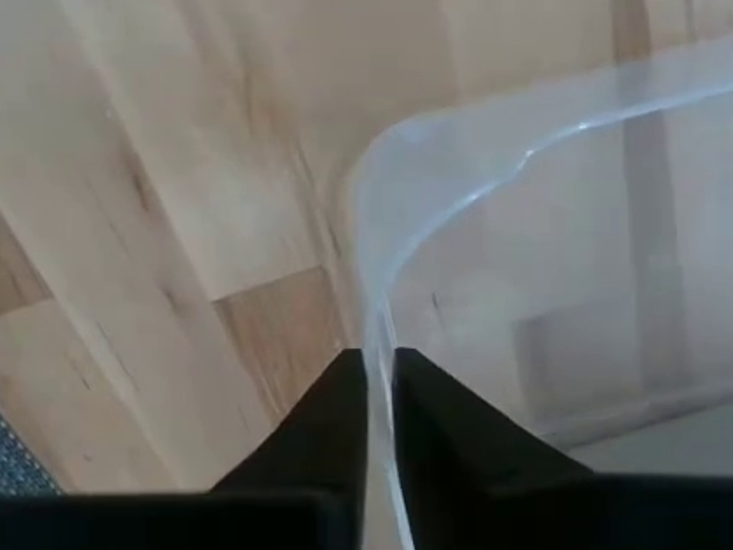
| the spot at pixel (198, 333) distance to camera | 18.7 cm |
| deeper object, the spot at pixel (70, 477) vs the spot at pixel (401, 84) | the spot at pixel (70, 477) |
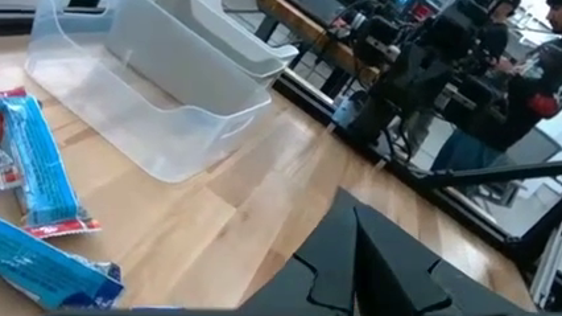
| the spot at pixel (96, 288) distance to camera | 25.0 cm |
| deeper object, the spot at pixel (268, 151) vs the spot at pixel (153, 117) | the spot at pixel (268, 151) |
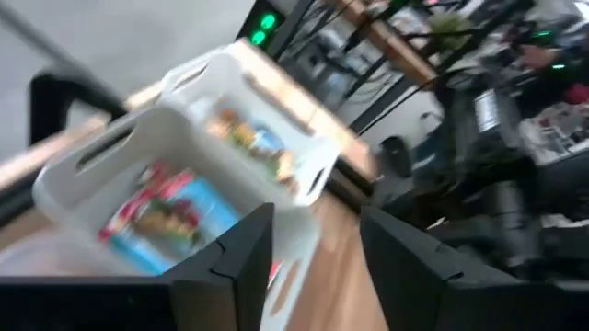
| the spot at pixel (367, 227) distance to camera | 9.9 cm |
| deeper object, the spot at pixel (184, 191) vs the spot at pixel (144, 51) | the spot at pixel (144, 51) |
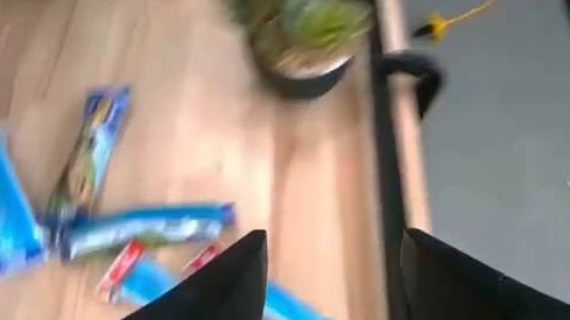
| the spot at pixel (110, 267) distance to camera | 29.5 cm |
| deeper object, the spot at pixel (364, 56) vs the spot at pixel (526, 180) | the spot at pixel (526, 180) |
